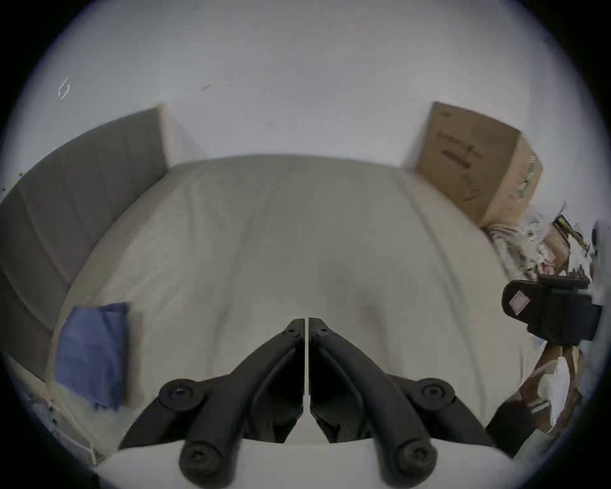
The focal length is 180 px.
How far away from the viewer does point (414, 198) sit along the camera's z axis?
2.080ft

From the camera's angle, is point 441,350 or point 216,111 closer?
point 441,350

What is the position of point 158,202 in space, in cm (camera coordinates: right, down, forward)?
(-51.3, -15.1, 48.7)

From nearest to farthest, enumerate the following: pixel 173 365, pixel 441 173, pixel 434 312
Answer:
pixel 173 365, pixel 434 312, pixel 441 173

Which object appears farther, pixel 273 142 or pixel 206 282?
pixel 273 142

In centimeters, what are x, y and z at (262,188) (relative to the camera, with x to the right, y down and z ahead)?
(-14.0, -18.6, 56.3)

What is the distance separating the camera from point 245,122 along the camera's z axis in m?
0.737

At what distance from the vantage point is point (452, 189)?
2.311 feet

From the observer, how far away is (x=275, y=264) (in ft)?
1.109

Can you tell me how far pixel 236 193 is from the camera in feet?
1.742

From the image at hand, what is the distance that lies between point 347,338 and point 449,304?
243 millimetres

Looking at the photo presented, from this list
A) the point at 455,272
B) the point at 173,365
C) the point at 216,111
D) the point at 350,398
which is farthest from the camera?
the point at 216,111

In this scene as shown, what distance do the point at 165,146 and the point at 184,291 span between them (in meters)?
0.922

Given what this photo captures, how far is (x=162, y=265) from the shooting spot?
30.2cm

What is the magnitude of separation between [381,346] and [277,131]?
0.957 meters

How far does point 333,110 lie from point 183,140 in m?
0.805

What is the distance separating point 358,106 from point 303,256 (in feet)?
2.850

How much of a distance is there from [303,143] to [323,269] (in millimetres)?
779

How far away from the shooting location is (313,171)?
0.712 m

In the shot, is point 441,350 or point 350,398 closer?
point 350,398

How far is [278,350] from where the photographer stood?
7.5cm

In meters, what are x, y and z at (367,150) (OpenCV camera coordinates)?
(0.352, -0.542, 0.906)

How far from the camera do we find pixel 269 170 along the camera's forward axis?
68.7cm
